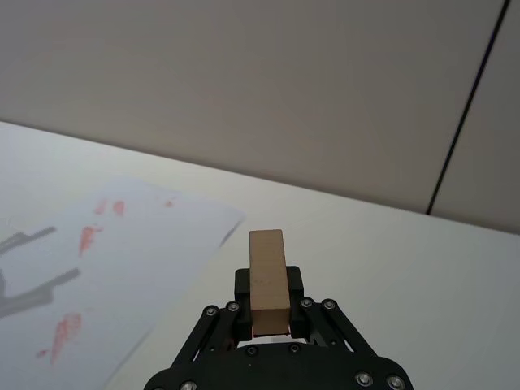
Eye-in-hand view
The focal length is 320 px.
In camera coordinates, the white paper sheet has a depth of 0.291 metres.
